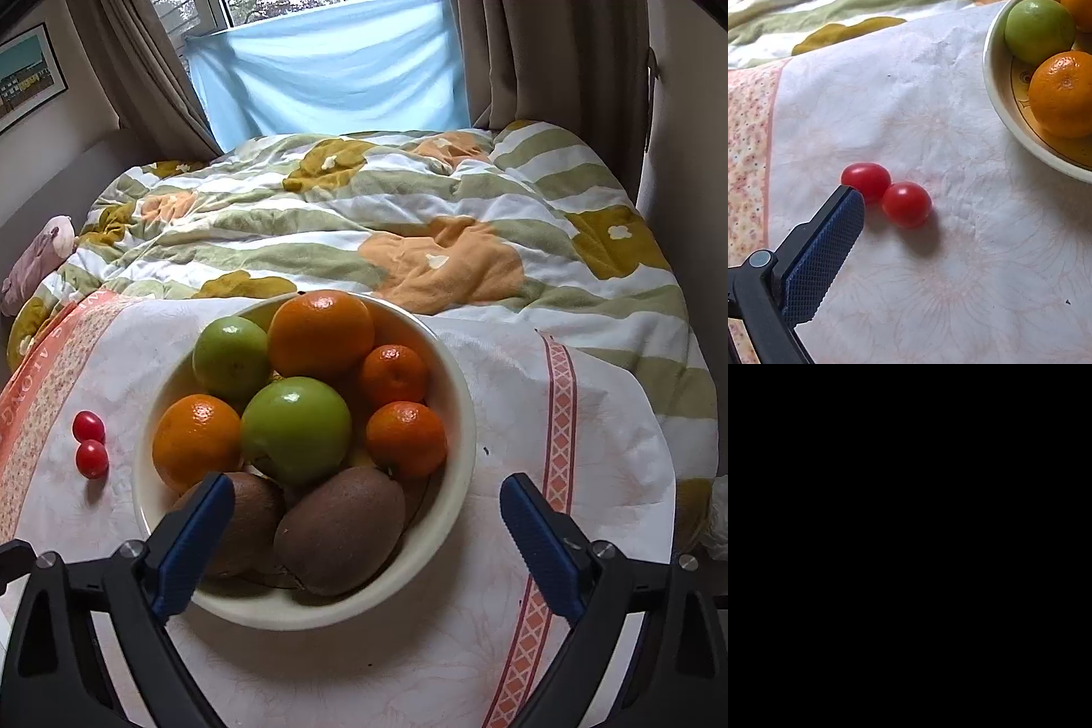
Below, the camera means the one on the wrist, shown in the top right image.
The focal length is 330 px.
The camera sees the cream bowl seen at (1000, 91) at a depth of 0.209 m.
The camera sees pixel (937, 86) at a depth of 0.257 m.
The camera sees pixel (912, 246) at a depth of 0.227 m.
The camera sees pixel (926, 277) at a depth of 0.217 m.
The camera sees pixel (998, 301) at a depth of 0.198 m.
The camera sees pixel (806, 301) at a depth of 0.089 m.
